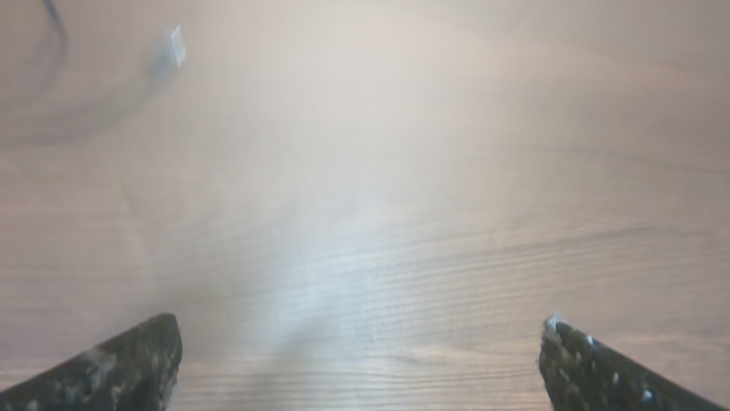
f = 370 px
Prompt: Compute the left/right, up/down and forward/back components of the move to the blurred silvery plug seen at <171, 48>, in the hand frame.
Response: left 186mm / up 53mm / forward 310mm

